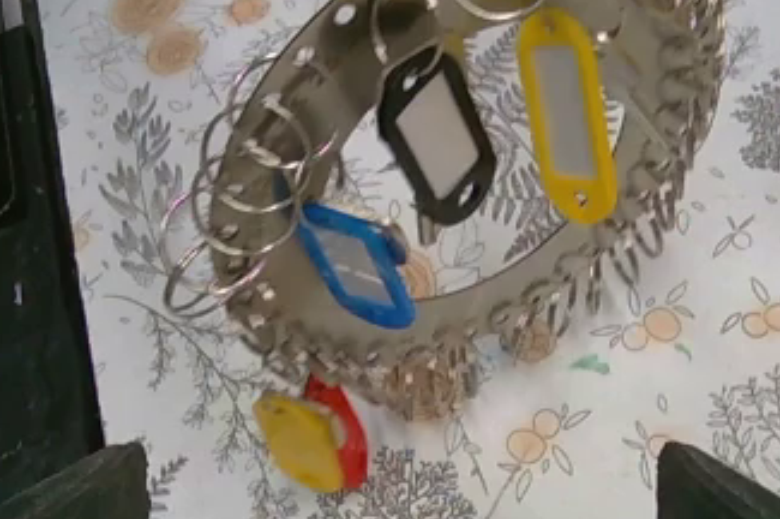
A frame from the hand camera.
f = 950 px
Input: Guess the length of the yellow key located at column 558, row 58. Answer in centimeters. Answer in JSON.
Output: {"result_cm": 5}
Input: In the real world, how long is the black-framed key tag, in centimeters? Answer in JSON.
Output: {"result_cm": 4}
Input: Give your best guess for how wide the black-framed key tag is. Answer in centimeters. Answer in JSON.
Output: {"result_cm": 2}
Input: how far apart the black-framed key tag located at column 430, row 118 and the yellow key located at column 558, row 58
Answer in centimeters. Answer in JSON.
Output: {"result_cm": 3}
